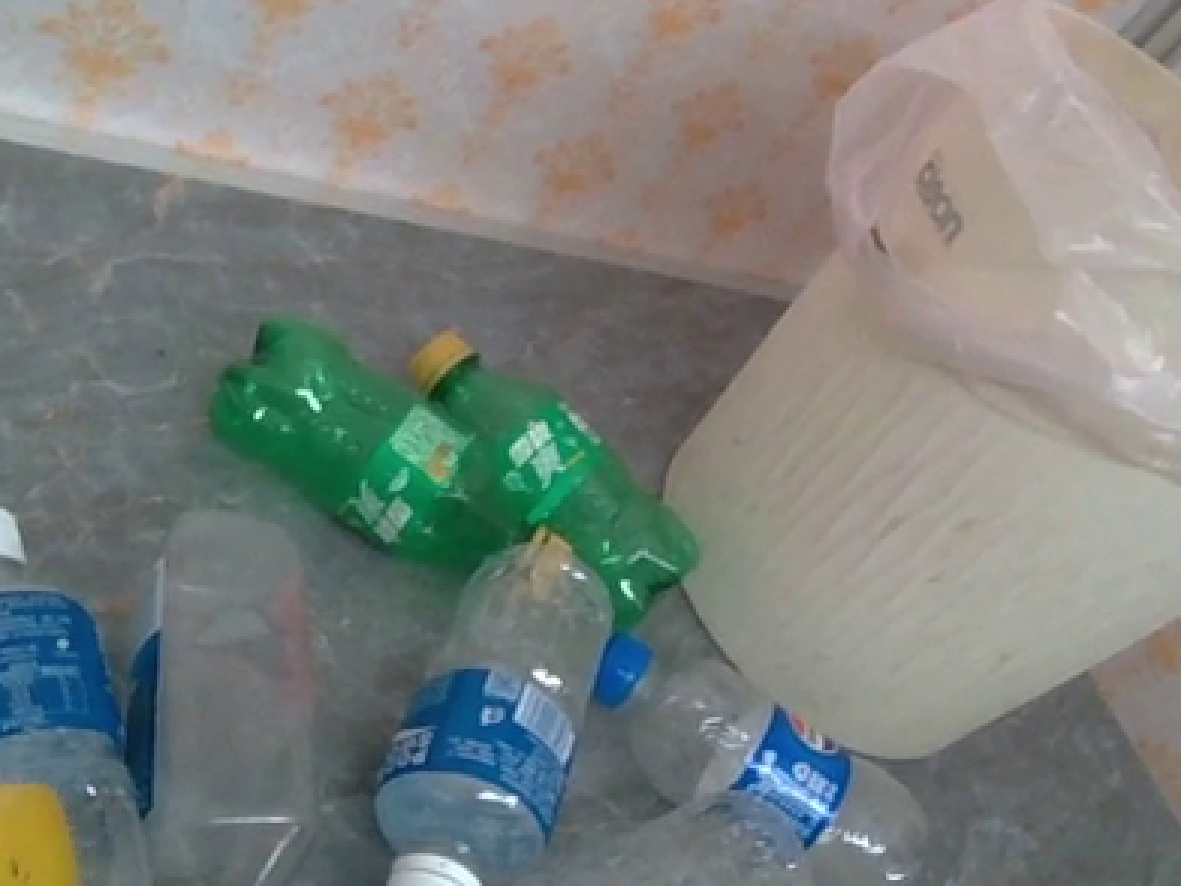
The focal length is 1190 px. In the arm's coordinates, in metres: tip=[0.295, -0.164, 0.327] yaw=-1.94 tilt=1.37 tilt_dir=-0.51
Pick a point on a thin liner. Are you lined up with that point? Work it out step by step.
Thin liner: at (1098, 218)
Where the gripper would land if it went straight down: below the picture
Gap right in the picture ≈ 0.200 m
Gap up in the picture ≈ 0.306 m
Picture right, in the arm's axes = (cos(yaw), sin(yaw)) = (cos(-1.94), sin(-1.94)) = (-0.361, -0.933)
Picture up, in the arm's axes = (-sin(yaw), cos(yaw)) = (0.933, -0.361)
Move = gap right × picture right + gap up × picture up = 0.200 × (-0.361, -0.933) + 0.306 × (0.933, -0.361) = (0.213, -0.297) m
Target = tip + move = (0.295, -0.164) + (0.213, -0.297) = (0.508, -0.461) m
Length of the move = √(0.213² + (-0.297)²) = 0.365 m
Lined up (within 0.02 m)? 0.365 ≥ 0.02, so no
